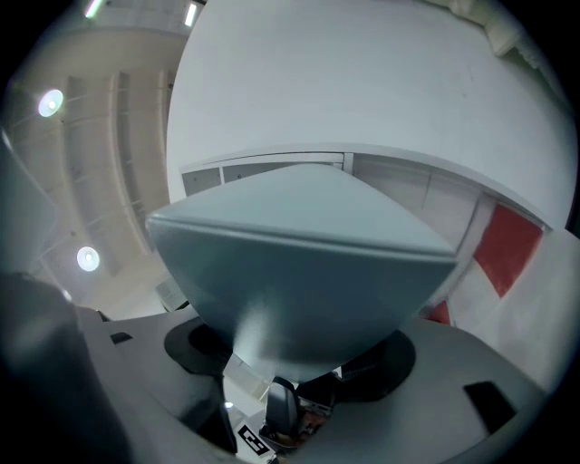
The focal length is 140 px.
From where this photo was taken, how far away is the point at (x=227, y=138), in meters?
~0.574 meters
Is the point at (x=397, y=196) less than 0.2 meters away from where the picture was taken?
No
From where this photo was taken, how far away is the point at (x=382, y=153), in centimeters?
~17.1 centimeters
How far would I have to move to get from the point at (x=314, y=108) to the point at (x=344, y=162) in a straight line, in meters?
~0.330 meters
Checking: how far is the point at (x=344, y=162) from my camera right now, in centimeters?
~20.7 centimeters
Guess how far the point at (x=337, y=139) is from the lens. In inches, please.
~14.5 inches
